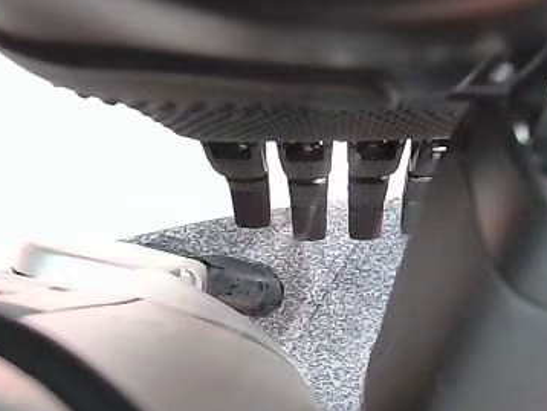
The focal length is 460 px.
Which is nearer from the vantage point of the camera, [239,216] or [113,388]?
[113,388]

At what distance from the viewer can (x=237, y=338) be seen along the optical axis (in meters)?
0.102

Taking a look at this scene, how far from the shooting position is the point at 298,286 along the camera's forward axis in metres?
0.588

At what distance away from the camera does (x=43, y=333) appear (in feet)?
0.262

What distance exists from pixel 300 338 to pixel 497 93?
544 millimetres

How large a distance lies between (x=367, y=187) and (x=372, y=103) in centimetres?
8.3

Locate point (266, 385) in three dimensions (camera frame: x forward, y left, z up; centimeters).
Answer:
(8.9, 0.1, -3.6)

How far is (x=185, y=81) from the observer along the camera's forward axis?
6.8 cm

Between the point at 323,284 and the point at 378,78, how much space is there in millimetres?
541

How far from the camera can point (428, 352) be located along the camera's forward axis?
2.59 inches

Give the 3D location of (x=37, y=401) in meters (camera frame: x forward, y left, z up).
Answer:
(0.077, 0.037, -0.031)

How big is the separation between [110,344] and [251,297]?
51.0cm

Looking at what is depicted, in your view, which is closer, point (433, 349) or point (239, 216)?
point (433, 349)

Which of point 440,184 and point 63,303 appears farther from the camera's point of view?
point 63,303

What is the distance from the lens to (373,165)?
5.20 inches

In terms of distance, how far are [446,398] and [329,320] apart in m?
0.527

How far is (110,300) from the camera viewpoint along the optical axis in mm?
120

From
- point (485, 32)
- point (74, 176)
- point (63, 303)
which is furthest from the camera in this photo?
point (74, 176)

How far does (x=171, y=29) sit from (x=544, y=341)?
0.062 m

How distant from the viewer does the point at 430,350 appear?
65 mm

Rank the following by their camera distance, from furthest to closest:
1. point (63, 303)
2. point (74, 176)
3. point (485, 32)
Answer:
1. point (74, 176)
2. point (63, 303)
3. point (485, 32)

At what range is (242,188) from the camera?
15.4cm

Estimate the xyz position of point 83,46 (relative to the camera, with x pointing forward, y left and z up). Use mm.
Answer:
(65, 23, 20)
